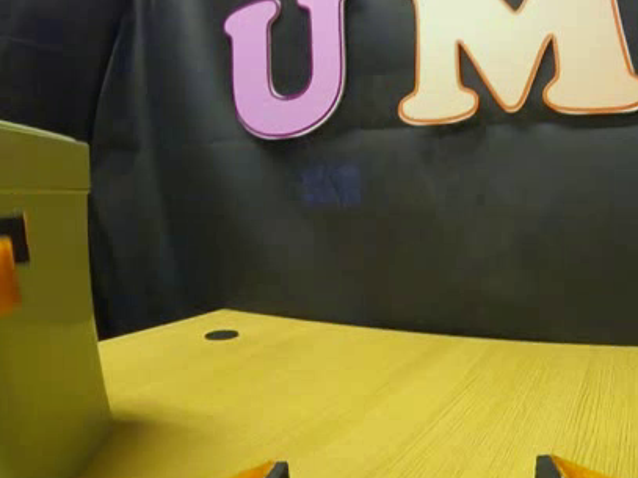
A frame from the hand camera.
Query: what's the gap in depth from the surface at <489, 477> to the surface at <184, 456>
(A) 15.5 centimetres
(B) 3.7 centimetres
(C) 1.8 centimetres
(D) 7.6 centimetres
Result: D
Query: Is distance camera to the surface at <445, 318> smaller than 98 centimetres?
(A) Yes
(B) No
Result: A
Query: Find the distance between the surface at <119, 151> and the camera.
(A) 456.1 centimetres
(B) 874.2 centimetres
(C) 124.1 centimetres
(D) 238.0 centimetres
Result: C
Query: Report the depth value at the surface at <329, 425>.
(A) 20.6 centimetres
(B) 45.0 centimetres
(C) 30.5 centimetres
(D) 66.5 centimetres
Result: B
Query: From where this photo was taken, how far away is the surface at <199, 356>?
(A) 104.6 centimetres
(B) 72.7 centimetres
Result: B
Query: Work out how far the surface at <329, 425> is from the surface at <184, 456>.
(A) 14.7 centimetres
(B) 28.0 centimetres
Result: A
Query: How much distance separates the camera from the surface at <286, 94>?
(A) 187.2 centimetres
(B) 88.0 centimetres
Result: B
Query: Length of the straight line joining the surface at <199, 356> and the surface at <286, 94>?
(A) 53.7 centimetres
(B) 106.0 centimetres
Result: A
